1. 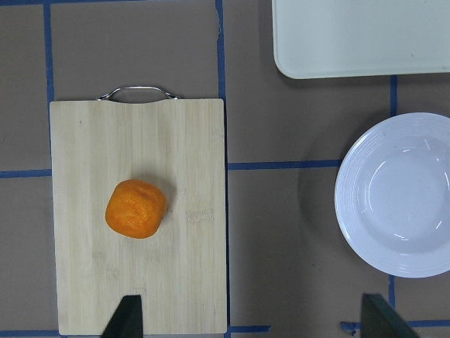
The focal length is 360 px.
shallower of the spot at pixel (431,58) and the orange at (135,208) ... orange at (135,208)
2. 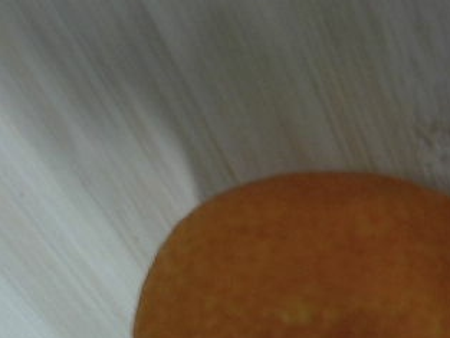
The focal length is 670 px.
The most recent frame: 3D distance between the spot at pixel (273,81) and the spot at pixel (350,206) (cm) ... 3.0
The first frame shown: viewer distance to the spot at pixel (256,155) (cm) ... 51.0
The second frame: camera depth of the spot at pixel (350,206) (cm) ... 13.2
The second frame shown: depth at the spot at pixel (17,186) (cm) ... 16.4
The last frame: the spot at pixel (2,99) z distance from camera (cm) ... 15.0
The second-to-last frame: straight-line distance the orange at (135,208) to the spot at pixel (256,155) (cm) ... 18.4
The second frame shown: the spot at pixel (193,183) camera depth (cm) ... 15.4
